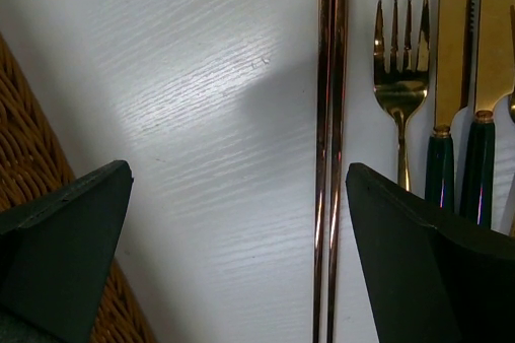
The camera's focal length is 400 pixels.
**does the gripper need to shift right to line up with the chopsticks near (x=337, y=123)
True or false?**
true

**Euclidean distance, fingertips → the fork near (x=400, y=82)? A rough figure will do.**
9 centimetres, roughly.

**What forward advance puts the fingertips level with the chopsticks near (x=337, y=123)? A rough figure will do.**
Still 4 centimetres.

